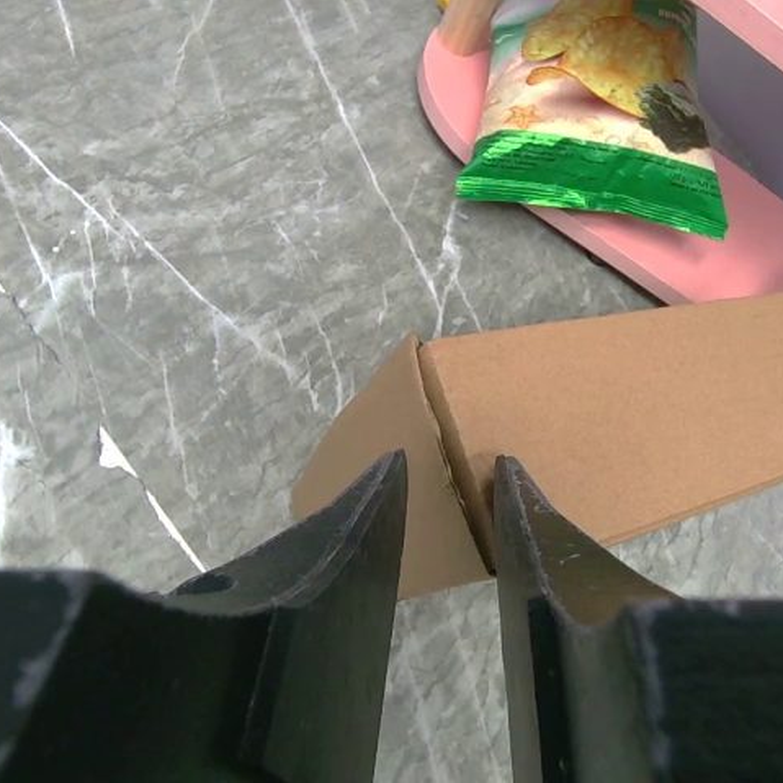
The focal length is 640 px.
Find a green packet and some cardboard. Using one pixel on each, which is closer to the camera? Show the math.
Green packet: pixel (594, 125), depth ≈ 38.4 cm
Cardboard: pixel (648, 419), depth ≈ 17.7 cm
Depths: 17.7 < 38.4
Closer to the camera: cardboard
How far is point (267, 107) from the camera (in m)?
0.407
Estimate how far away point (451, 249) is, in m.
0.420
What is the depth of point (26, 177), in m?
0.326
